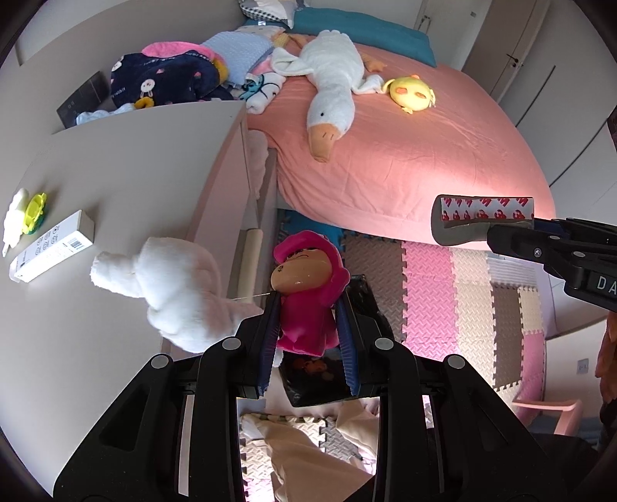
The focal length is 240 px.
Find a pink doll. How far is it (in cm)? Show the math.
Location: (311, 277)
Endpoints: (274, 289), (339, 296)
Span in the image = sqrt((339 - 274)^2 + (296 - 289)^2) = 65 px
Physical span ≈ 3.2 cm
Depth = focal length * physical span / span in the image = 240 * 3.2 / 65 = 11.8 cm
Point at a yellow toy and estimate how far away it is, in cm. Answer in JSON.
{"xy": [410, 93], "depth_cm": 74.8}
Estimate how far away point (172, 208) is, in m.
0.18
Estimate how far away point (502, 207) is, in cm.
12.6
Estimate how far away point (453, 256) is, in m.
1.07
